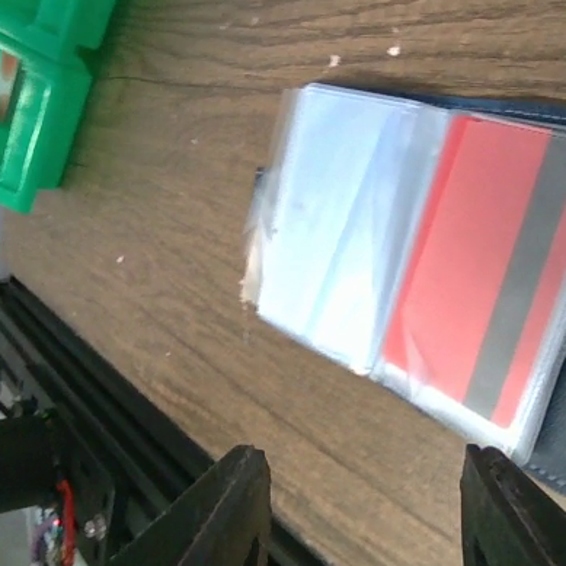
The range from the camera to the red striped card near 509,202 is 7 in.
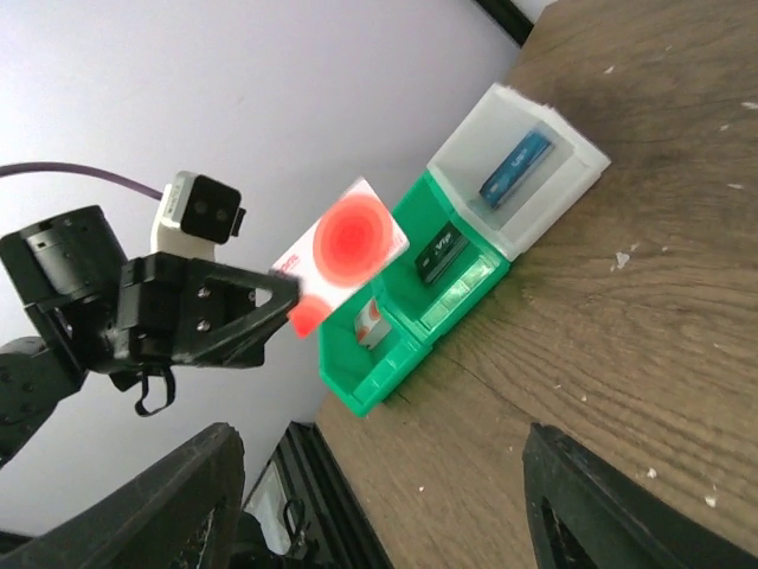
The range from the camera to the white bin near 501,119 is 21 in.
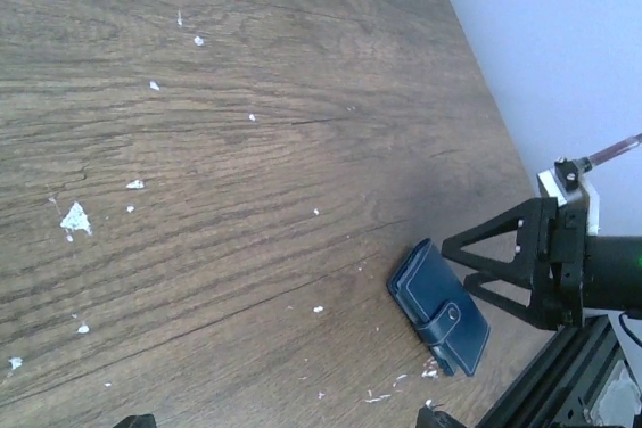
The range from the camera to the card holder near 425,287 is 15 in.
